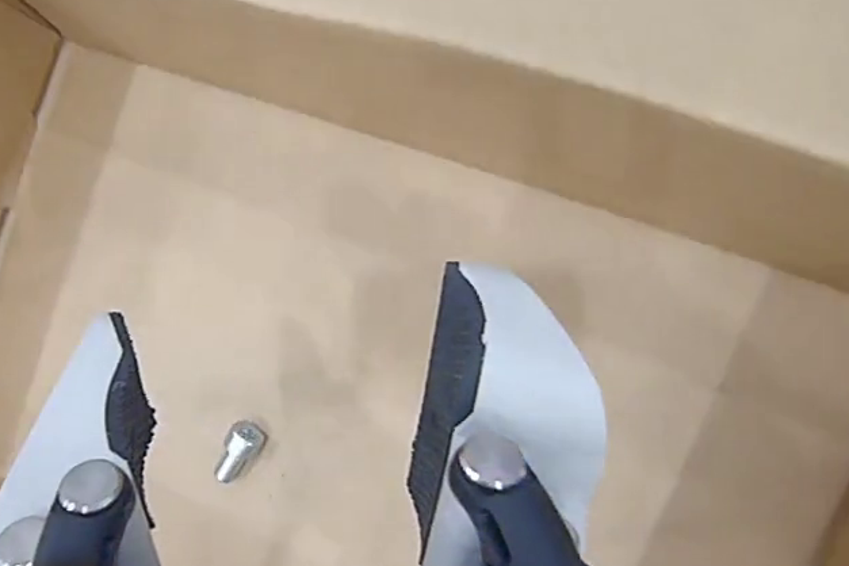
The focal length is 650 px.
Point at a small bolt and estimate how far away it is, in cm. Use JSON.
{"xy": [237, 448], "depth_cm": 22.9}
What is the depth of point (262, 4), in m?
0.164
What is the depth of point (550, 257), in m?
0.200
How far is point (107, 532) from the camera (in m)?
0.083
